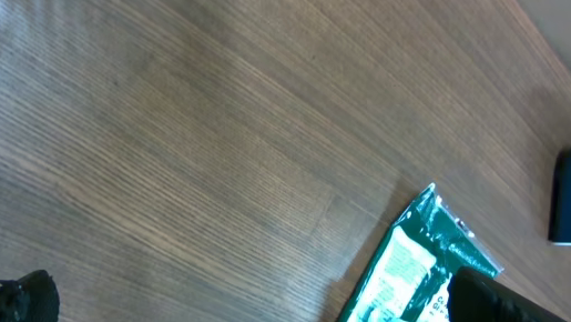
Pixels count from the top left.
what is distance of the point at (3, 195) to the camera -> 18.3 cm.
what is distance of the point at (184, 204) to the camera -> 22.8 cm.
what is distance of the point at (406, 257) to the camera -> 30.6 cm.
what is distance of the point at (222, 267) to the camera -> 24.1 cm.
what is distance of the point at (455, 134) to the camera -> 34.2 cm.
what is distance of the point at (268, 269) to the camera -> 25.7 cm.
